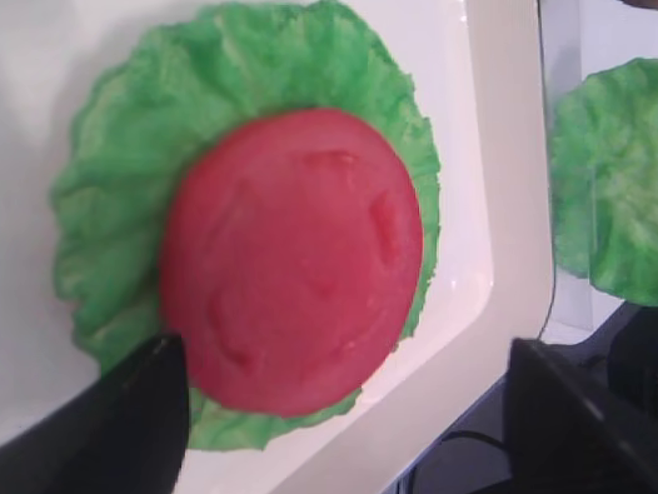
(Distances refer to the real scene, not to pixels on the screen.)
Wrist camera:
Distance (point (342, 118), point (161, 153)) - 0.05m
distance from camera to the tomato slice @ (292, 259) - 0.14m
closer one (point (284, 382), the lettuce @ (128, 184)) - the lettuce @ (128, 184)
point (342, 118) camera range - 0.15m
point (298, 379) vs the tray @ (498, 198) closest - point (298, 379)
real distance point (298, 379) to the tray @ (498, 198) - 0.15m
point (538, 365) camera range - 0.10m
the lettuce @ (128, 184) ↔ point (538, 365) distance - 0.09m
